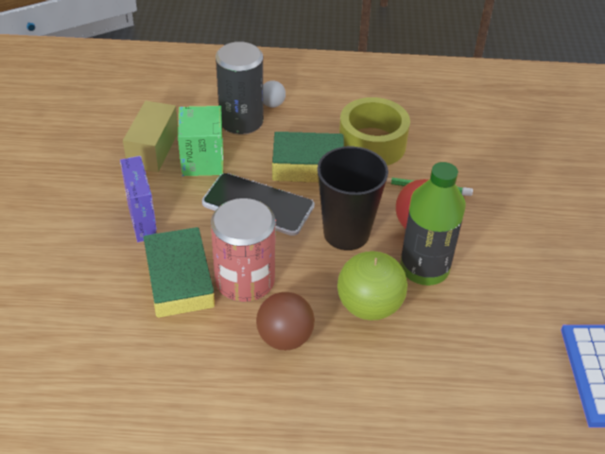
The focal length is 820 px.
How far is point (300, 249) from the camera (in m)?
1.060
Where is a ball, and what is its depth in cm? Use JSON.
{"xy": [285, 321], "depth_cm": 90.6}
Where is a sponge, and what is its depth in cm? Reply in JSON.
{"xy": [301, 154], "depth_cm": 112.8}
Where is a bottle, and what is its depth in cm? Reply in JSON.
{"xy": [433, 227], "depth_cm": 95.0}
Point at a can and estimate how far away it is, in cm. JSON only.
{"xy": [244, 249], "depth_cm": 92.5}
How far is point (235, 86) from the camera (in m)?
1.145
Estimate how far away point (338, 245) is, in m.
1.055
